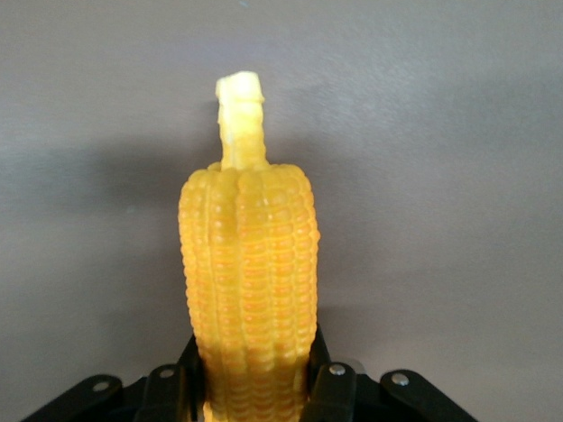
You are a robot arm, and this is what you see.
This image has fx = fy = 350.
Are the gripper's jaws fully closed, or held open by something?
They are held partly open by the yellow object gripped between them.
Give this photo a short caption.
Toy corn held in a black gripper
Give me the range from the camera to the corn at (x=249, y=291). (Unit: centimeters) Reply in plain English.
Around 11.5 centimetres.
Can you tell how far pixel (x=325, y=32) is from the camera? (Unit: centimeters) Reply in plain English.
14.4 centimetres from the camera.
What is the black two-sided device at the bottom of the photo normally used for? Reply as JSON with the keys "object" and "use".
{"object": "gripper", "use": "grasping and holding objects"}
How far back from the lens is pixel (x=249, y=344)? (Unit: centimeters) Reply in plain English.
I'd estimate 12.0 centimetres.
